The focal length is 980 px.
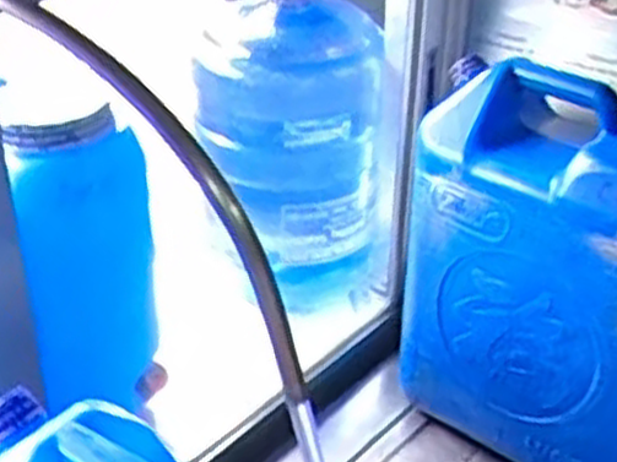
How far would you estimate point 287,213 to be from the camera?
1.317m

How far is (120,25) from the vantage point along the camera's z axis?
1.281 metres

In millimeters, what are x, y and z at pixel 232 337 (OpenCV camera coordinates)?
(-117, 163, 1486)

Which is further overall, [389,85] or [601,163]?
[389,85]

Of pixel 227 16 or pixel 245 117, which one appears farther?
pixel 227 16

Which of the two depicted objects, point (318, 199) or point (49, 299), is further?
point (318, 199)

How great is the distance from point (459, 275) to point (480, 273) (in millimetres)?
28

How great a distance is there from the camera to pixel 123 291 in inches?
43.25

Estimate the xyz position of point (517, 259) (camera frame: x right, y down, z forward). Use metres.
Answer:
(0.207, 0.029, 0.990)

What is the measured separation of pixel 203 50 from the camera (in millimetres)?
1264

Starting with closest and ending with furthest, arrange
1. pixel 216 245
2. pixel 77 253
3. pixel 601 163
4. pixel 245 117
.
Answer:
pixel 601 163 < pixel 77 253 < pixel 245 117 < pixel 216 245

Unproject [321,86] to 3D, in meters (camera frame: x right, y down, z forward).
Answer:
(0.016, -0.181, 1.242)

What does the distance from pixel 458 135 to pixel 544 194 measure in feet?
0.362

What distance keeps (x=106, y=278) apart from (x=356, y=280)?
0.454m

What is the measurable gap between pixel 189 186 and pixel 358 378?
0.353 m

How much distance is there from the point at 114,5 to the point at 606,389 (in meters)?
0.758

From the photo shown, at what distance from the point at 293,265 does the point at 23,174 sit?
515 mm

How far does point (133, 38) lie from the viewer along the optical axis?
1.287 m

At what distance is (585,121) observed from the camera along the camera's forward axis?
1018mm

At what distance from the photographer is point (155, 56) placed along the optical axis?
1.296m

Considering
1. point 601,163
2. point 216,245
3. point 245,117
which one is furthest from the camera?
point 216,245

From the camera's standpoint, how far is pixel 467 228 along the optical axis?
1.015 metres

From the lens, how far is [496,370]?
106.2 cm
